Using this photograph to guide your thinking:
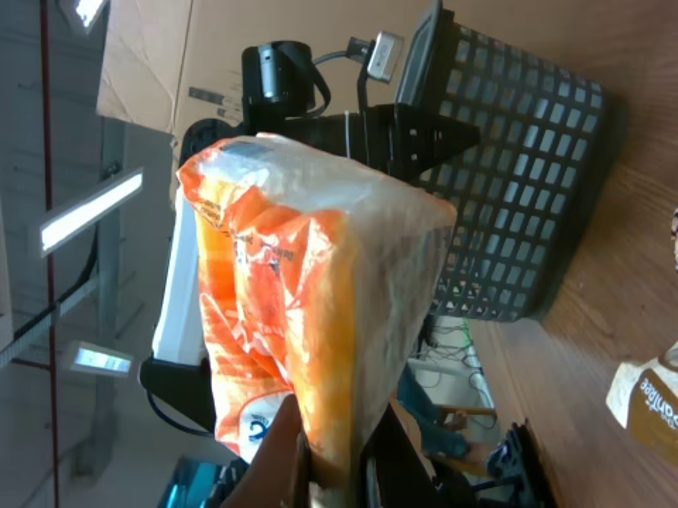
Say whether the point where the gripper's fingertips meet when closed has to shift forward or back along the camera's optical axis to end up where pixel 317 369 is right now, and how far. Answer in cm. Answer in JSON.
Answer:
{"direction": "back", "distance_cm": 2.7}

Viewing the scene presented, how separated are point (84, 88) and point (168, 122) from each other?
10.054ft

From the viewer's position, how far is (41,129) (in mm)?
3426

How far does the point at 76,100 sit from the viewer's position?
3.473 m

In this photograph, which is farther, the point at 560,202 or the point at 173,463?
the point at 173,463

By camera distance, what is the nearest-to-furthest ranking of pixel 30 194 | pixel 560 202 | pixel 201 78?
pixel 560 202 → pixel 201 78 → pixel 30 194

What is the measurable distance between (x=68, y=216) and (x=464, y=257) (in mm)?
3026

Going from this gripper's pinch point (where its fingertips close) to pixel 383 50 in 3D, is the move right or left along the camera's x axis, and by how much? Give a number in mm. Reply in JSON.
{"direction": "right", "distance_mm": 39}

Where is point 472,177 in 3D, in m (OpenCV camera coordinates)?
(0.171, -0.098, 0.579)

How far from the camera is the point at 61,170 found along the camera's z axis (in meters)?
3.597

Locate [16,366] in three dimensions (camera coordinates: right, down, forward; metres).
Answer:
(-2.507, 0.874, 3.611)

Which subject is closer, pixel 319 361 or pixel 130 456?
pixel 319 361

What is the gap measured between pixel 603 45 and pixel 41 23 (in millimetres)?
3754

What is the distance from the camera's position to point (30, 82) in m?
3.254

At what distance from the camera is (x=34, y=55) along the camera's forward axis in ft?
10.579

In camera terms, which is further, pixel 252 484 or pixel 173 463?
pixel 173 463

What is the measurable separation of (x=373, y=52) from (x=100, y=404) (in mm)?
4589

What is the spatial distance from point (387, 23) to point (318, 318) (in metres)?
1.055

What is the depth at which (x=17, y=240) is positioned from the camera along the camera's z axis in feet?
11.420

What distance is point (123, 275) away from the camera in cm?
417.5

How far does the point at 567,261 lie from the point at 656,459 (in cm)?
28.9

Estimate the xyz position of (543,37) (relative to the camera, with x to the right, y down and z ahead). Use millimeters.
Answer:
(423, -448, 928)

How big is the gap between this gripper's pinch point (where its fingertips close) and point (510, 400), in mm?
668

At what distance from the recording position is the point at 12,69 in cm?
310.7

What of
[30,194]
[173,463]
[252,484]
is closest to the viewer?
[252,484]

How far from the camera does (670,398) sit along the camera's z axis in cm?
33.7

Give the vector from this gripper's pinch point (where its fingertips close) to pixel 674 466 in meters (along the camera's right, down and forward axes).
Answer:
(0.281, 0.145, 0.281)
